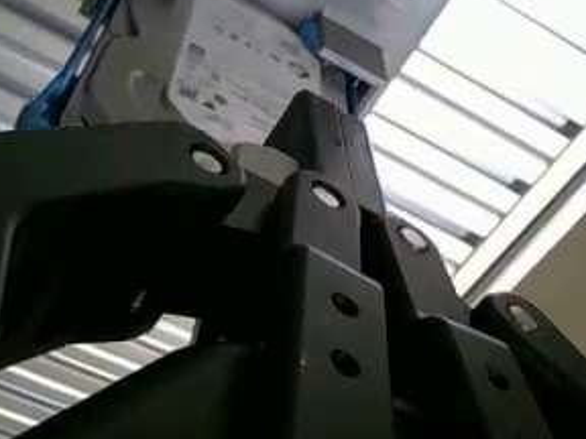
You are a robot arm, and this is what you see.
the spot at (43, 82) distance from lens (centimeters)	38.1
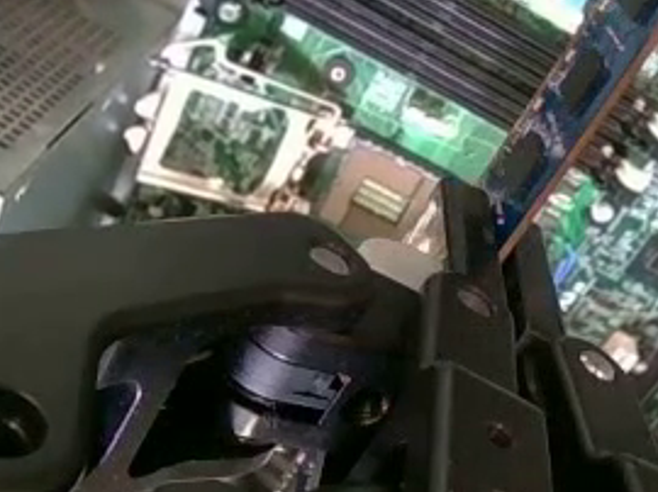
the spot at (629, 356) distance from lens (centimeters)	38.0
